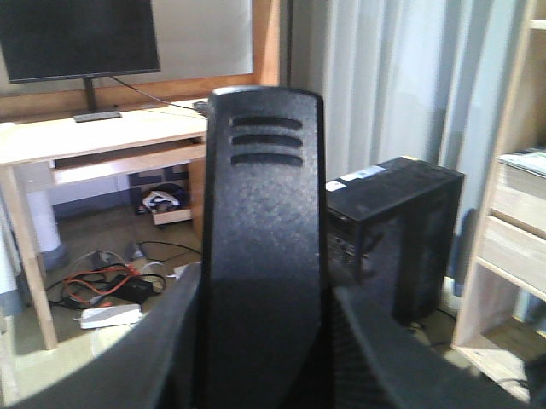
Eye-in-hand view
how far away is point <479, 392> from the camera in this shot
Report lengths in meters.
0.07 metres
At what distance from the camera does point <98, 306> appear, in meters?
1.53 metres
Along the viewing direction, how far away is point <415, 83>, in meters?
1.71 metres
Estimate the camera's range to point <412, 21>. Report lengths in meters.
1.66 metres
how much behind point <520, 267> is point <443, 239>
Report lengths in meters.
0.39 metres
